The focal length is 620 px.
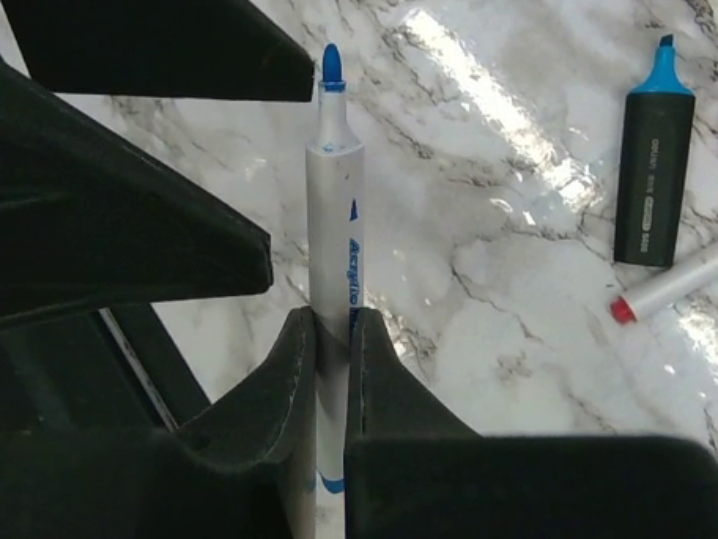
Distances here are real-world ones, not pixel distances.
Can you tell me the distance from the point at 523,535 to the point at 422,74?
0.295m

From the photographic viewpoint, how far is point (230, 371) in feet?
1.094

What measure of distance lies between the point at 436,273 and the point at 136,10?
18.8 centimetres

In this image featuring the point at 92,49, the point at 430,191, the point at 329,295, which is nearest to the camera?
the point at 329,295

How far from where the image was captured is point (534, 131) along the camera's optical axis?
0.286m

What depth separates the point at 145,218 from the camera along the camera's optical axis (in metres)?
0.100

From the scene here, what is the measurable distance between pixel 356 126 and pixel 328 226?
193 millimetres

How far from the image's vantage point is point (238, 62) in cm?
15.6

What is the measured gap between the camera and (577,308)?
279mm

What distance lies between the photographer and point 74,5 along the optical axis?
149mm

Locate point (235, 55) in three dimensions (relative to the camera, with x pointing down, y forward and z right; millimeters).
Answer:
(-54, 155, -31)

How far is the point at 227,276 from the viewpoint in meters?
0.111

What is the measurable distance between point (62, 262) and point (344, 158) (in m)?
0.056

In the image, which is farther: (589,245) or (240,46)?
(589,245)

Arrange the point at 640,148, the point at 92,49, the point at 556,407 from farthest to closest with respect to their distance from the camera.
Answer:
the point at 556,407
the point at 640,148
the point at 92,49

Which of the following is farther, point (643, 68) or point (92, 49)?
point (643, 68)

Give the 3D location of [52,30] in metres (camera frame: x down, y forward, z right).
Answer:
(-0.061, 0.155, -0.078)

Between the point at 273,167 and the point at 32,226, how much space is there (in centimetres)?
23.4

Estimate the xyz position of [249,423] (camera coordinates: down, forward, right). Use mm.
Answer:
(20, 82, -14)

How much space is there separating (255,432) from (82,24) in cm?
12.4

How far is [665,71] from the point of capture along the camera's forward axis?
25.5 cm

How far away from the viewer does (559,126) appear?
0.282 meters

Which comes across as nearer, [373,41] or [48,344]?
[373,41]
